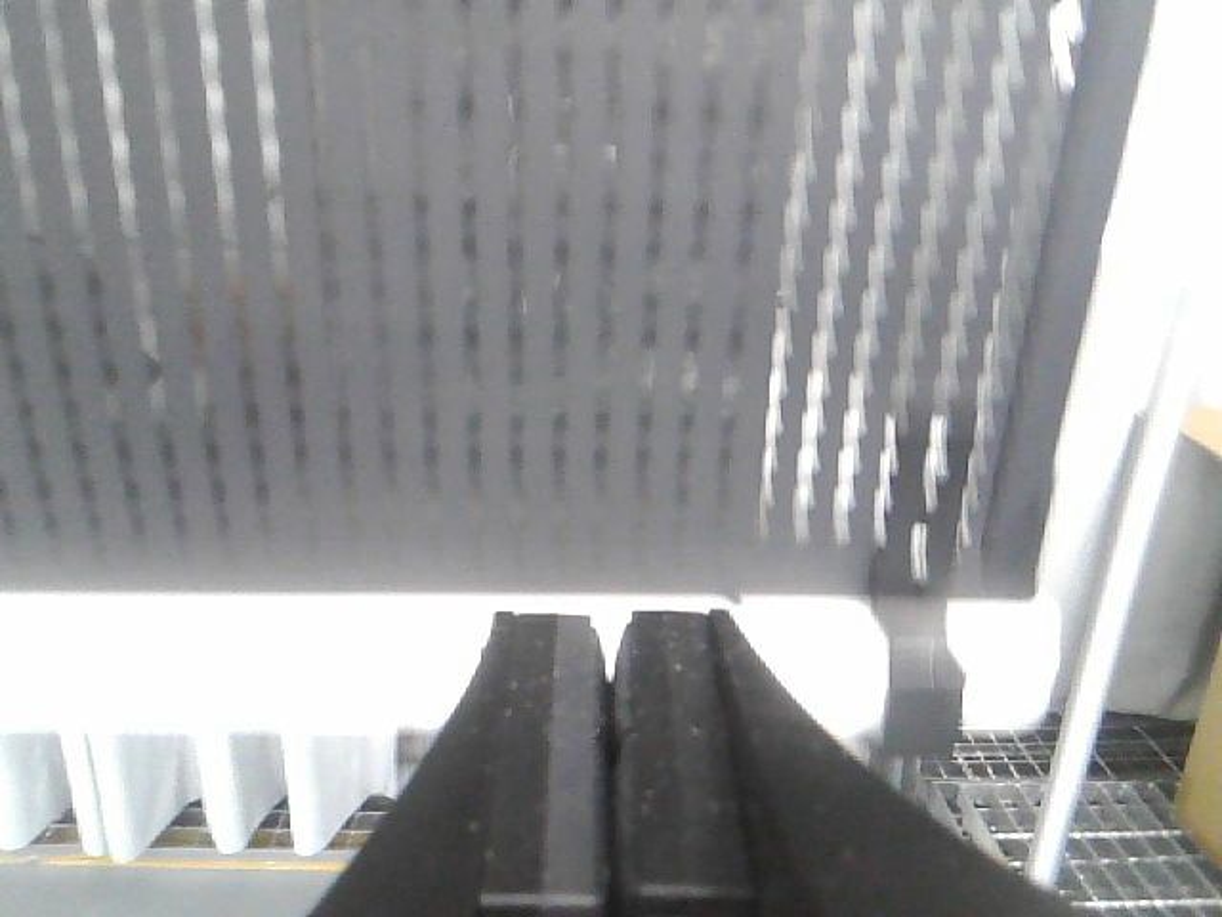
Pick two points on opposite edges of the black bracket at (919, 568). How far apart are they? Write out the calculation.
Actual span ~ 13.2 cm
Edges: (912, 756), (925, 416)
Apparent span = sqrt((925 - 912)**2 + (756 - 416)**2) = 340 px
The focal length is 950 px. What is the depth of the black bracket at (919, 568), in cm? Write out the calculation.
Depth = focal length * actual span / apparent span = 950 * 13.2 / 340 = 36.9 cm
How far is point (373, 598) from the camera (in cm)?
37.9
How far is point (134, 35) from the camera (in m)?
0.30
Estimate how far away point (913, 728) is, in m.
0.37
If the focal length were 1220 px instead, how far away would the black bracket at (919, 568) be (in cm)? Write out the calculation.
Depth = focal length * actual span / apparent span = 1220 * 13.2 / 340 = 47.4 cm
